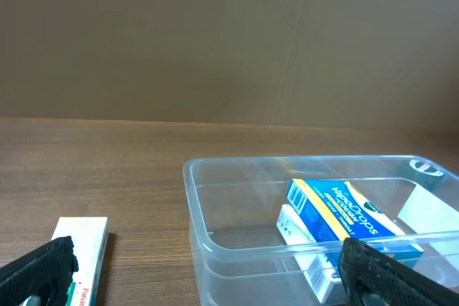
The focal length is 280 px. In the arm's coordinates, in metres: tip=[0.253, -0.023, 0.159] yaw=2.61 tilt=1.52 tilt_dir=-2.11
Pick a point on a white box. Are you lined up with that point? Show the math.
White box: at (319, 276)
Going straight down, the gripper lands: below the image
Offset right in the image ≈ 0.105 m
Offset up in the image ≈ 0.085 m
Image right, in the arm's axes = (cos(yaw), sin(yaw)) = (cos(2.61), sin(2.61)) = (-0.862, 0.507)
Image up, in the arm's axes = (-sin(yaw), cos(yaw)) = (-0.507, -0.862)
Move = offset right × image right + offset up × image up = 0.105 × (-0.862, 0.507) + 0.085 × (-0.507, -0.862) = (-0.134, -0.020) m
Target = tip + move = (0.253, -0.023) + (-0.134, -0.020) = (0.119, -0.043) m
Length of the move = √((-0.134)² + (-0.020)²) = 0.135 m
Lined up (within 0.02 m)? 0.135 ≥ 0.02, so no
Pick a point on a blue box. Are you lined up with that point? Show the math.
Blue box: at (344, 213)
Going straight down, the gripper lands: below the image
Offset right in the image ≈ 0.147 m
Offset up in the image ≈ 0.145 m
Image right, in the arm's axes = (cos(yaw), sin(yaw)) = (cos(2.61), sin(2.61)) = (-0.862, 0.507)
Image up, in the arm's axes = (-sin(yaw), cos(yaw)) = (-0.507, -0.862)
Move = offset right × image right + offset up × image up = 0.147 × (-0.862, 0.507) + 0.145 × (-0.507, -0.862) = (-0.200, -0.050) m
Target = tip + move = (0.253, -0.023) + (-0.200, -0.050) = (0.053, -0.073) m
Length of the move = √((-0.200)² + (-0.050)²) = 0.206 m
Lined up (within 0.02 m)? 0.206 ≥ 0.02, so no
